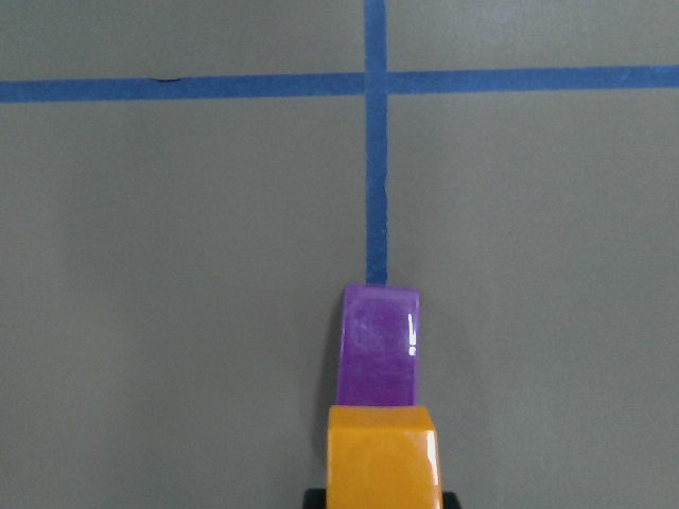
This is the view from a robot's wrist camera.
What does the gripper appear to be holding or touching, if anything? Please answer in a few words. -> An orange block
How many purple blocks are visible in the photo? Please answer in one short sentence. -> There is one purple block visible.
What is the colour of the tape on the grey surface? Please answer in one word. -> Blue
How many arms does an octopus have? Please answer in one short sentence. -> An octopus has eight arms.
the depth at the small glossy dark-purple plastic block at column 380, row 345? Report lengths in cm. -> 19.5 centimeters
